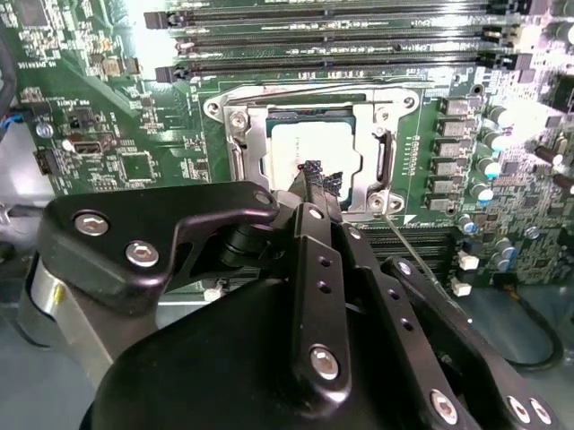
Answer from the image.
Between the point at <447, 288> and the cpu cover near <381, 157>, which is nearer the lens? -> cpu cover near <381, 157>
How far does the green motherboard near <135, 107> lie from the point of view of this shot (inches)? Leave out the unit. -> 6.8
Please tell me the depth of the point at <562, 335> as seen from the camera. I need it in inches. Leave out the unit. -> 7.4
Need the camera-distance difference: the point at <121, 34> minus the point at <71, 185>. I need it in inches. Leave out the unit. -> -1.5
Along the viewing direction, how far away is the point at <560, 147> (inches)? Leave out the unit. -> 6.9
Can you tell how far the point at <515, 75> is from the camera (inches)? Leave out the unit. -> 6.4
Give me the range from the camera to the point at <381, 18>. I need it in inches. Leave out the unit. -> 5.9
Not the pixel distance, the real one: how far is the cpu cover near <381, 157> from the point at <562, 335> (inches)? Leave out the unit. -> 5.4
